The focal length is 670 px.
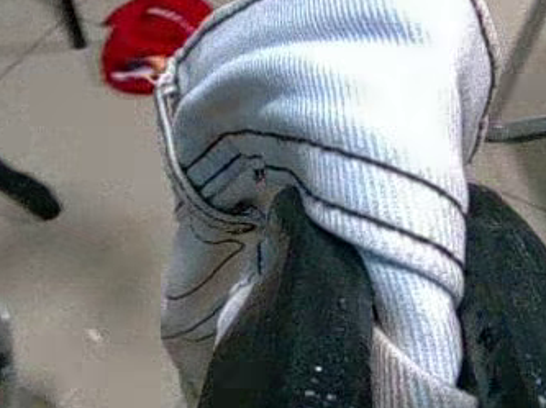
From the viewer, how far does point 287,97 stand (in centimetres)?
8.0

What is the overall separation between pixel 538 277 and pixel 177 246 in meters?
0.09

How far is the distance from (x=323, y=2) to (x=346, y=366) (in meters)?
0.05

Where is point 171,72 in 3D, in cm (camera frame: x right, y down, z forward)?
(-1.8, -2.4, 12.1)

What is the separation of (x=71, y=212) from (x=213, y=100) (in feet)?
3.17

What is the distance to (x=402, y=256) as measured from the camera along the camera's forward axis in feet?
0.21

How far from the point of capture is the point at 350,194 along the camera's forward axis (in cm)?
6.8

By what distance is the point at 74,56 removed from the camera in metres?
1.20

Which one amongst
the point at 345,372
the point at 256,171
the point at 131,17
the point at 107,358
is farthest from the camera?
the point at 131,17

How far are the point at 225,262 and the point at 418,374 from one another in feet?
0.24

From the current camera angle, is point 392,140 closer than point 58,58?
Yes

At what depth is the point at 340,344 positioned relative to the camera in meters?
0.06

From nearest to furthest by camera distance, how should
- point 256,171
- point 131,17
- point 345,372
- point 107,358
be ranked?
point 345,372 → point 256,171 → point 107,358 → point 131,17

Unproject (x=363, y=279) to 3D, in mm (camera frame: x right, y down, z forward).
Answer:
(9, 7, 66)

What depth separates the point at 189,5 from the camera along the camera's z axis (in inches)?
47.07

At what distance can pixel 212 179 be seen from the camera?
0.379 feet

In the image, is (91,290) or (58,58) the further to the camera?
(58,58)

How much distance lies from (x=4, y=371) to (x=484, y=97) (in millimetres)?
573

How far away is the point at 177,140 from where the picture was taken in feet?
0.38

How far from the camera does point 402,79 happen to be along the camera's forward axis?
0.238 feet

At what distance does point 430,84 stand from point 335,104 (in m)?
0.01

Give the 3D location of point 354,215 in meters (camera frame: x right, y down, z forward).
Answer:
(0.008, 0.001, 0.067)
